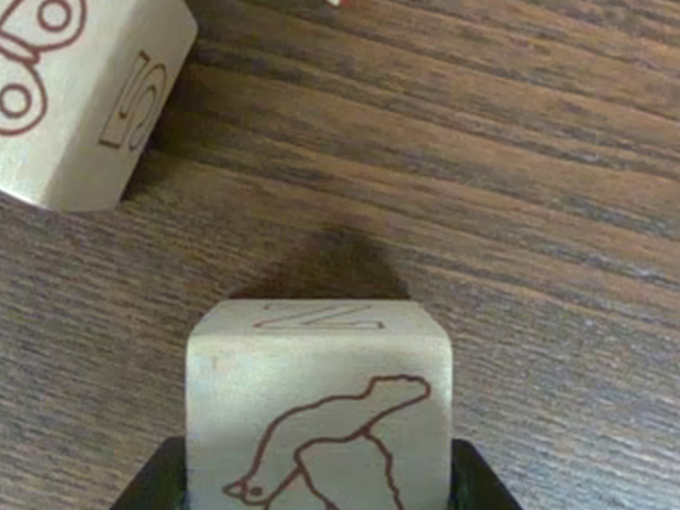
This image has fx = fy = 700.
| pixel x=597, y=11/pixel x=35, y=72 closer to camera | pixel x=35, y=72 |
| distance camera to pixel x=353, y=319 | 0.093 metres |
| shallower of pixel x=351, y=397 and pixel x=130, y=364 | pixel x=351, y=397 |
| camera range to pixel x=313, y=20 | 0.107 metres |
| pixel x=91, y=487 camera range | 0.111 metres |
